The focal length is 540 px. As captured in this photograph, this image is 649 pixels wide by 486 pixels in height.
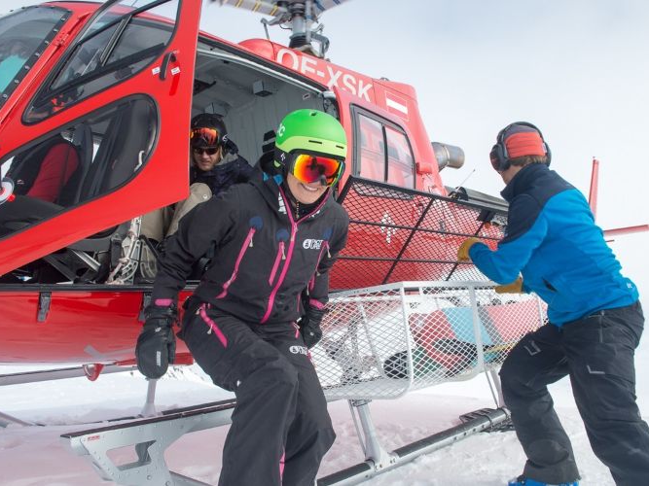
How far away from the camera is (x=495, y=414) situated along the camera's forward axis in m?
3.75

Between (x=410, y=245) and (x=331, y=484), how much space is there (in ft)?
4.38

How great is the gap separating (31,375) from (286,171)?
3.12 m

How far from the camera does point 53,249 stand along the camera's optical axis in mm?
1870

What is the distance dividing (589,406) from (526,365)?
449 mm

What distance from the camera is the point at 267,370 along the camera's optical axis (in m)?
1.82

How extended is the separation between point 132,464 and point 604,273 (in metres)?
2.13

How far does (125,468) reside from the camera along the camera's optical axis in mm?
2131

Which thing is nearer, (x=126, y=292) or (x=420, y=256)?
(x=126, y=292)

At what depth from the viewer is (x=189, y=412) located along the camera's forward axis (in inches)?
97.4

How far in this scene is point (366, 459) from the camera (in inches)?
111

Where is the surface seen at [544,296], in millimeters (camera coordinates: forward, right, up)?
(2559, 1040, -255)

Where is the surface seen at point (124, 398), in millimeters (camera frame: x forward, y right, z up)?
(5795, -2121, -1643)

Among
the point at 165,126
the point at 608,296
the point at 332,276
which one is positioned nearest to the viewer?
the point at 165,126

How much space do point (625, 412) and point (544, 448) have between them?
596 mm

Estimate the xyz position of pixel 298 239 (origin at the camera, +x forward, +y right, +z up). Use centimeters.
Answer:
(215, -10, 1)

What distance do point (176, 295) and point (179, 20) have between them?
1035mm

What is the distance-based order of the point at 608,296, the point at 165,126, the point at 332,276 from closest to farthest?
the point at 165,126
the point at 608,296
the point at 332,276

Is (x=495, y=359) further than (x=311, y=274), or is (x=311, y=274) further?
(x=495, y=359)

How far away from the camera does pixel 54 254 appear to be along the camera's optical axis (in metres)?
2.33

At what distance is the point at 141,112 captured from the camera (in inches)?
80.0

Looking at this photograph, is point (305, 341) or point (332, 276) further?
point (332, 276)

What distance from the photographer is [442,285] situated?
2804 millimetres
